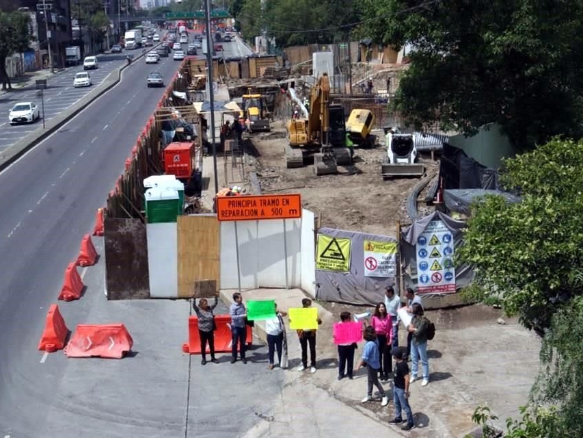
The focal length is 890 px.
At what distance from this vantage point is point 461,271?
722 inches

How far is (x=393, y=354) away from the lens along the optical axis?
549 inches

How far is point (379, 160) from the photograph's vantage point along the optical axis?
37.7 metres

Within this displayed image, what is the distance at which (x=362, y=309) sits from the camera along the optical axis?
18.9m

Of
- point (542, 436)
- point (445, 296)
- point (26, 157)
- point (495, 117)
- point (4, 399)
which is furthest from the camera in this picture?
point (26, 157)

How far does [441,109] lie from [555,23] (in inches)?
162

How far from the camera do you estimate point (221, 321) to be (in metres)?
17.5

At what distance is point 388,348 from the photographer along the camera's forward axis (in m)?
15.2

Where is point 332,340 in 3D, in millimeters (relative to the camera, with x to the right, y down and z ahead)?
(810, 2395, 17630)

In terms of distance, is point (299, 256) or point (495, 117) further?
point (495, 117)

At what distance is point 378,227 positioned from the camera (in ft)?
84.0

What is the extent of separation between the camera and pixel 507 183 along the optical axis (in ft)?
52.0

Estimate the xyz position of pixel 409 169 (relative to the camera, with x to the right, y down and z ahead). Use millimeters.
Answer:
(4354, -1835, 33088)

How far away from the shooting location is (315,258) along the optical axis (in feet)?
64.7

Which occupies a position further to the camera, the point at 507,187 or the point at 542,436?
the point at 507,187

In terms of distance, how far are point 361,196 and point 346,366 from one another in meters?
15.0

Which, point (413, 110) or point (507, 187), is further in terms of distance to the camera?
point (413, 110)

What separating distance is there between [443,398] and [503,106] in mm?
13664

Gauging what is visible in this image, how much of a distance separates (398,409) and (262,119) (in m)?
38.3

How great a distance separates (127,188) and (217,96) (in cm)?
3982

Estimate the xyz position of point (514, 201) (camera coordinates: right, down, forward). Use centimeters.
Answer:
(446, -35, 1784)

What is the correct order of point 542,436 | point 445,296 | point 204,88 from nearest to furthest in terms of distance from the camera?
point 542,436
point 445,296
point 204,88

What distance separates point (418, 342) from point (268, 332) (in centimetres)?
280
